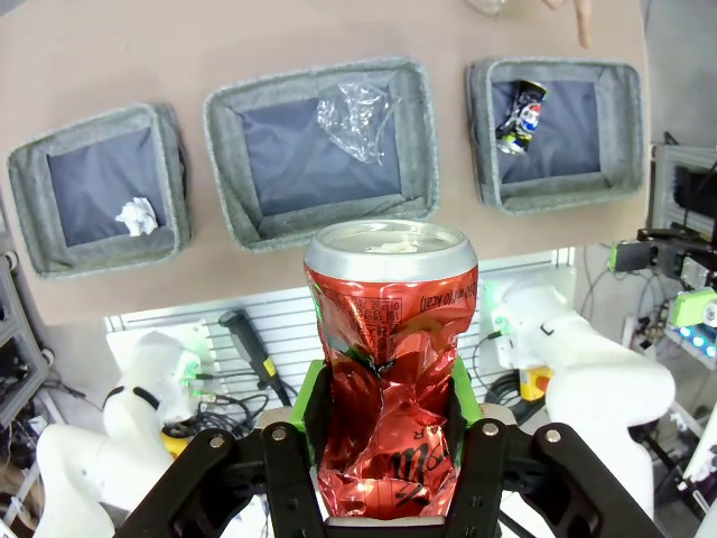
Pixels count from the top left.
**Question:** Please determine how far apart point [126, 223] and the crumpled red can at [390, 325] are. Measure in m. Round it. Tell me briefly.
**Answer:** Best guess: 0.58 metres.

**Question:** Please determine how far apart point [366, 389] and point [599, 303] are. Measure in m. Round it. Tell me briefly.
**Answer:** Best guess: 2.05 metres.

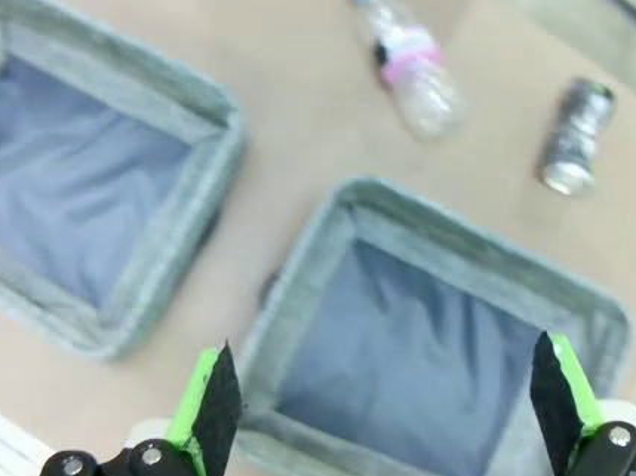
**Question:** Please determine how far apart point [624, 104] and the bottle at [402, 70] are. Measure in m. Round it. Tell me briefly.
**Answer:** Best guess: 0.29 metres.

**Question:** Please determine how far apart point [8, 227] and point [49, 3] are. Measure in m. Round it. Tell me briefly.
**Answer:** Best guess: 0.19 metres.

